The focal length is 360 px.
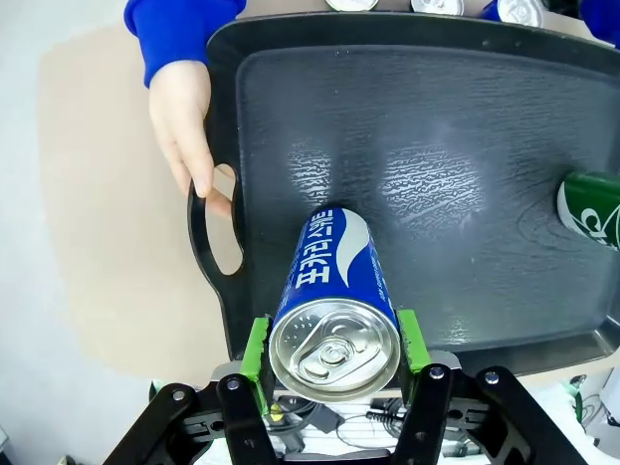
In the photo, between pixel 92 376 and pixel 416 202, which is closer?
pixel 416 202

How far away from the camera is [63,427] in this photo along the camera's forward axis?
5.562 feet

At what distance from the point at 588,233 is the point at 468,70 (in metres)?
0.156

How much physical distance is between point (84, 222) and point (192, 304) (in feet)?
0.740

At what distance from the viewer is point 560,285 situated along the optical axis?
0.274 metres

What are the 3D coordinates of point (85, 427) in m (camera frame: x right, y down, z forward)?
(-1.368, 1.185, 1.655)

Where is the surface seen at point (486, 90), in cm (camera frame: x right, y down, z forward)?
(13.5, -10.9, 23.8)

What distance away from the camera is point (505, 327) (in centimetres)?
29.0

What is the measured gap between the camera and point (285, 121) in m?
0.262

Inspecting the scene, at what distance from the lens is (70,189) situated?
490 mm

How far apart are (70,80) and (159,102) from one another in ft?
1.234

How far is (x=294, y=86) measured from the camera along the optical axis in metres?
0.254

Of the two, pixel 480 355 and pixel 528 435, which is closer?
pixel 528 435

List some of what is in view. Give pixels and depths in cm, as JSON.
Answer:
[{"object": "blue can", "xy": [332, 302], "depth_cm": 12.5}, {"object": "tray", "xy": [437, 141], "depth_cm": 25.4}]

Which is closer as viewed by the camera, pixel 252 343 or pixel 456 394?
pixel 456 394

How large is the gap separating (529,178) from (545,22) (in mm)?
299

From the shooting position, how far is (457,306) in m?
0.288

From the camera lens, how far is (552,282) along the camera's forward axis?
10.78 inches
